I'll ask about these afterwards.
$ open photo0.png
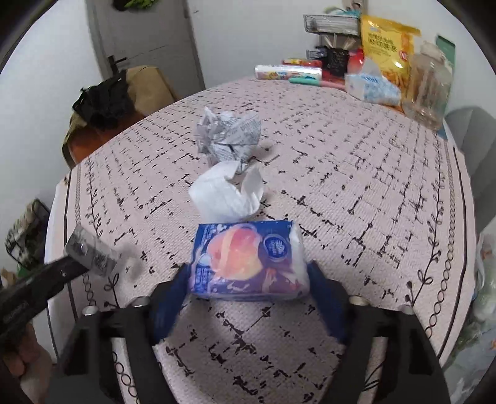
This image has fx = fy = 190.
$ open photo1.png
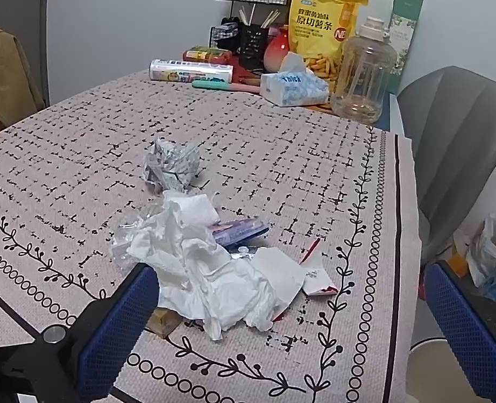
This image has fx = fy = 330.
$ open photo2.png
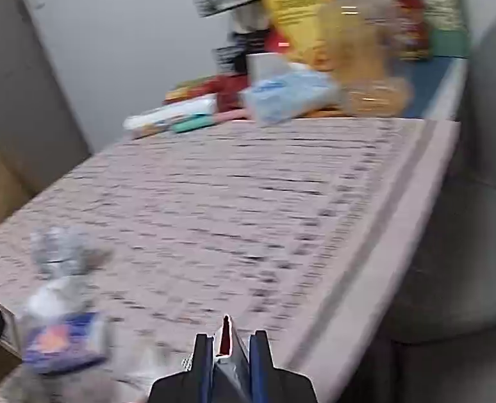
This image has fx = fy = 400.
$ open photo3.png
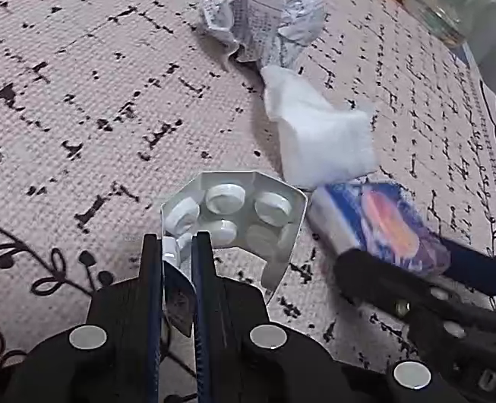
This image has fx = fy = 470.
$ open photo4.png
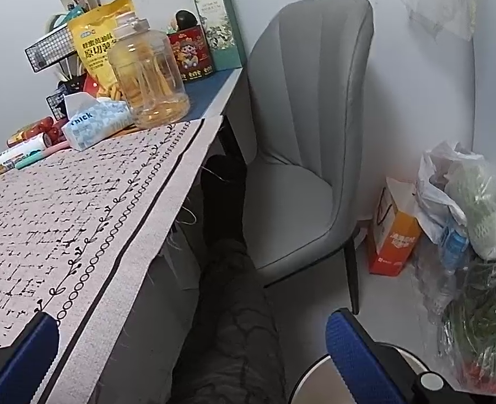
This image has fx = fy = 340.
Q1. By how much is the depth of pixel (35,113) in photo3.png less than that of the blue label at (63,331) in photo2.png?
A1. 0.133 meters

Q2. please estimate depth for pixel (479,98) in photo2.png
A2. about 0.782 meters

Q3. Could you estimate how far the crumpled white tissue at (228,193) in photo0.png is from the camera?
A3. about 0.131 meters

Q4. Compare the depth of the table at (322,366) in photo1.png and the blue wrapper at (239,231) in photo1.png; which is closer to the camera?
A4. the table

